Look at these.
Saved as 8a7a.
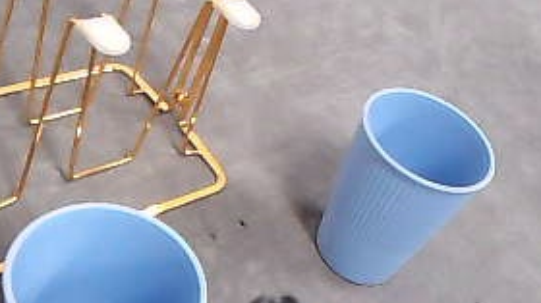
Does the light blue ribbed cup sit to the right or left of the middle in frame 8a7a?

Right

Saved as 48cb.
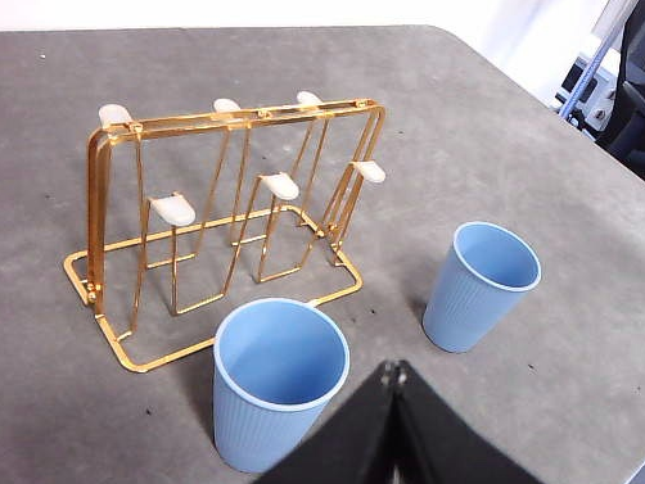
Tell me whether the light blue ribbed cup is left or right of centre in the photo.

Right

